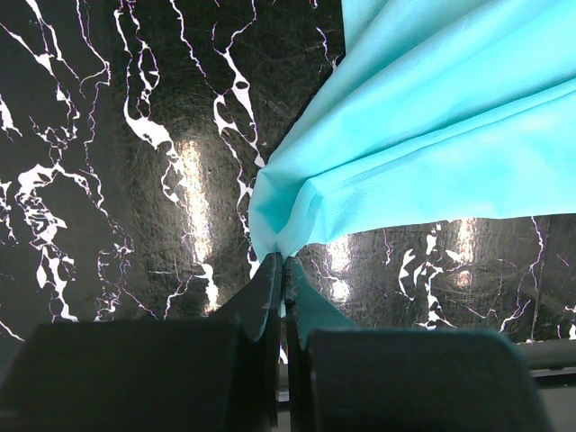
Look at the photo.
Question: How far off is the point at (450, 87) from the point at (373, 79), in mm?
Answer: ~51 millimetres

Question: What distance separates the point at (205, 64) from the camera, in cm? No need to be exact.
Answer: ~21 centimetres

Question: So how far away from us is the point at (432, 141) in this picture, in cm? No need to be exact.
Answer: ~21 centimetres

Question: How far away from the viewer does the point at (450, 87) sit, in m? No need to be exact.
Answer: ~0.20 metres

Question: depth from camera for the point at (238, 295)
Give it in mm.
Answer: ~97 millimetres

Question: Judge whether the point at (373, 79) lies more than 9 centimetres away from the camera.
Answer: yes

